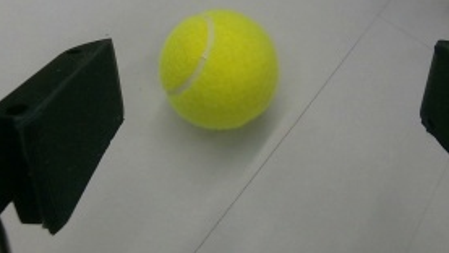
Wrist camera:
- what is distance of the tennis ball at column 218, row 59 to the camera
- 17.0 cm.
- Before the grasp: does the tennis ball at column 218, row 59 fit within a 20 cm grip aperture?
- Yes.
